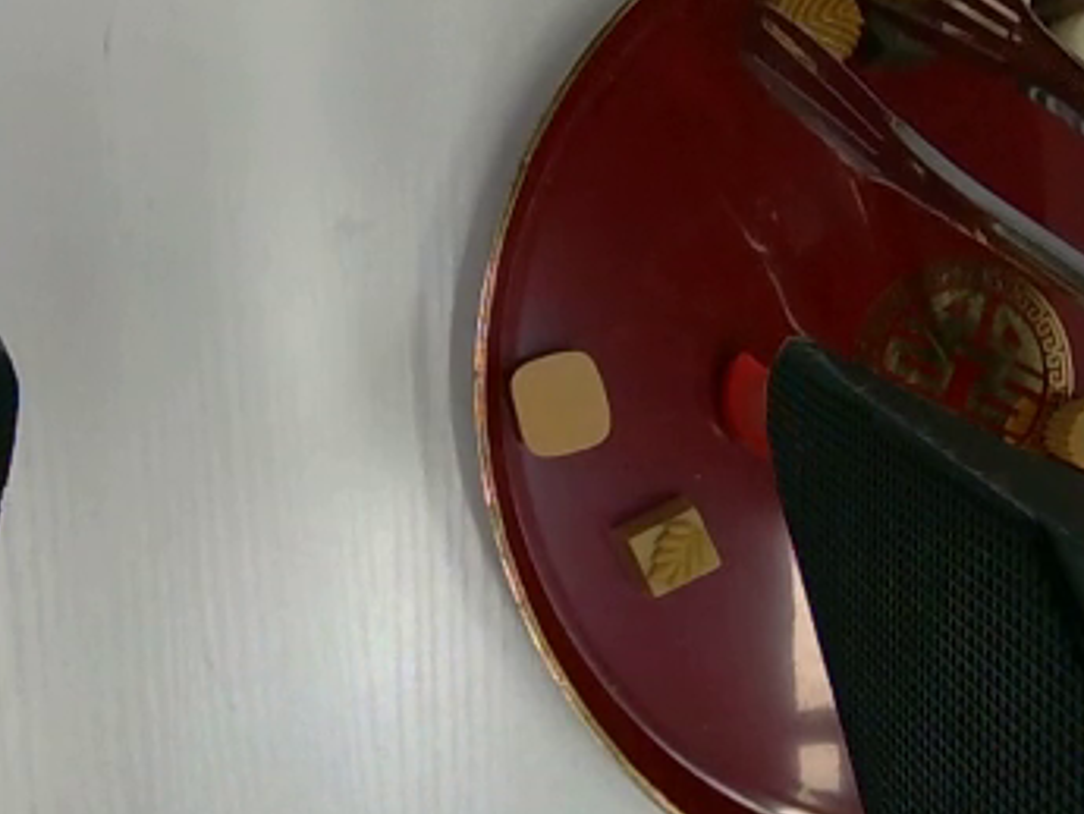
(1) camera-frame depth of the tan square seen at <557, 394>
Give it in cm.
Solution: Its depth is about 34.0 centimeters.
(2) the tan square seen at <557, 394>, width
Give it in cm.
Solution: That'd be about 2.5 centimeters.
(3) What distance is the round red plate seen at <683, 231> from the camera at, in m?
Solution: Depth: 0.356 meters.
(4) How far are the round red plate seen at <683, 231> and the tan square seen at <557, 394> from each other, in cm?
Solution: About 6.1 centimeters, straight-line.
